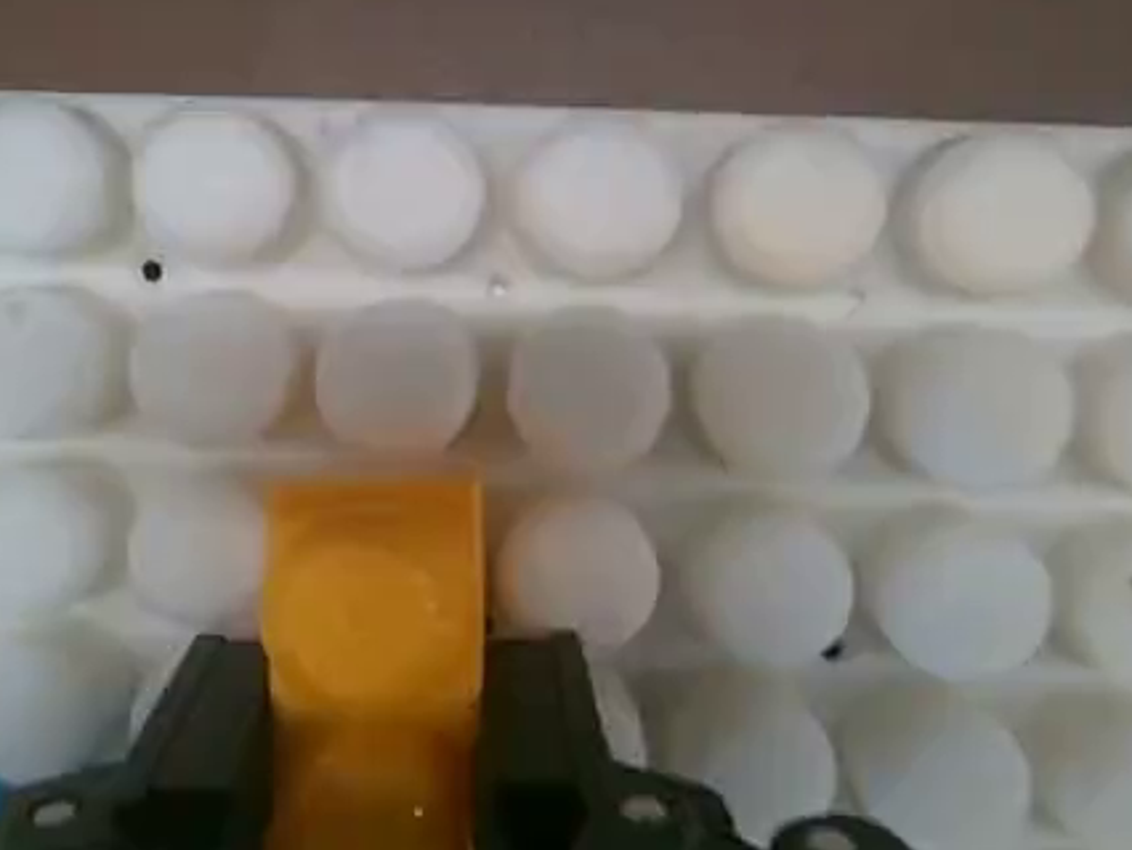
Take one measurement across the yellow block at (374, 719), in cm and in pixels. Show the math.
True size ~ 2.5 cm
Endpoints: (275, 719), (476, 719)
Size in the image = 476 - 275 = 201 px
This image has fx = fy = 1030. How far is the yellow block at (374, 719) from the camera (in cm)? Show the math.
Depth = focal length * true size / size in the image = 1030 * 2.5 / 201 = 12.8 cm
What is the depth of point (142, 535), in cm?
17.6
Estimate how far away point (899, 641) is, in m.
0.166
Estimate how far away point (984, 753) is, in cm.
16.8
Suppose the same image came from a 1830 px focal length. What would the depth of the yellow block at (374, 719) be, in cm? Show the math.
Depth = focal length * true size / size in the image = 1830 * 2.5 / 201 = 22.8 cm
